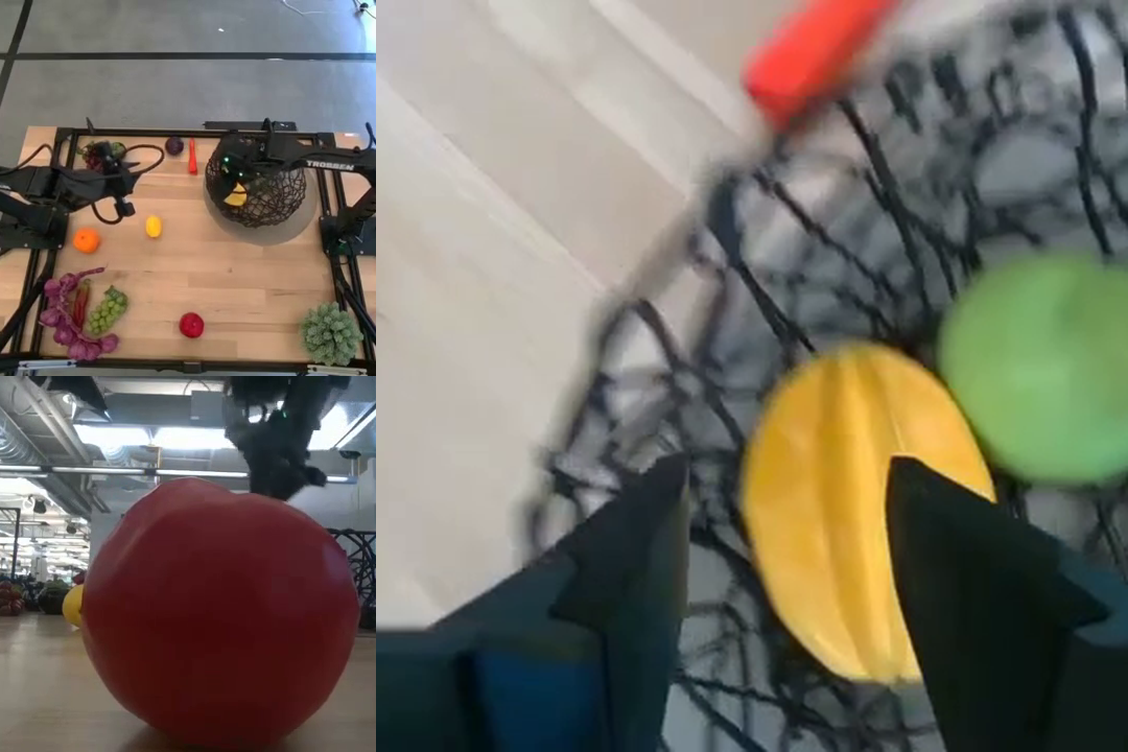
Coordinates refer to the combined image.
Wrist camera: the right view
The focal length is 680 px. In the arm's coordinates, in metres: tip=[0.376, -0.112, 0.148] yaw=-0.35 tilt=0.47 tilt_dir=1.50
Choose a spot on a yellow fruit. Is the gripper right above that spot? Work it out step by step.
Yellow fruit: pixel (859, 502)
Where the gripper would land: (797, 470)
Gap right in the image: about 0.016 m
Gap up in the image: about -0.008 m
Image right, in the arm's axes = (cos(yaw), sin(yaw)) = (cos(-0.35), sin(-0.35)) = (0.939, -0.343)
Image up, in the arm's axes = (-sin(yaw), cos(yaw)) = (0.343, 0.939)
Move = gap right * image right + gap up * image up = 0.016 * (0.939, -0.343) + (-0.008) * (0.343, 0.939) = (0.012, -0.013) m
Goal = tip + move = (0.376, -0.112) + (0.012, -0.013) = (0.388, -0.125) m
Length of the move = sqrt(0.012^2 + (-0.013)^2) = 0.018 m
Lined up (within 0.02 m)? 0.018 < 0.02, so yes
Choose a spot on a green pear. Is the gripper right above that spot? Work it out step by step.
Green pear: pixel (1091, 360)
Where the gripper would land: (797, 470)
Gap right in the image: about 0.078 m
Gap up in the image: about 0.029 m
Image right, in the arm's axes = (cos(yaw), sin(yaw)) = (cos(-0.35), sin(-0.35)) = (0.939, -0.343)
Image up, in the arm's axes = (-sin(yaw), cos(yaw)) = (0.343, 0.939)
Move = gap right * image right + gap up * image up = 0.078 * (0.939, -0.343) + 0.029 * (0.343, 0.939) = (0.083, 0.000) m
Goal = tip + move = (0.376, -0.112) + (0.083, 0.000) = (0.459, -0.112) m
Length of the move = sqrt(0.083^2 + 0.000^2) = 0.083 m
Lined up (within 0.02 m)? 0.083 >= 0.02, so no
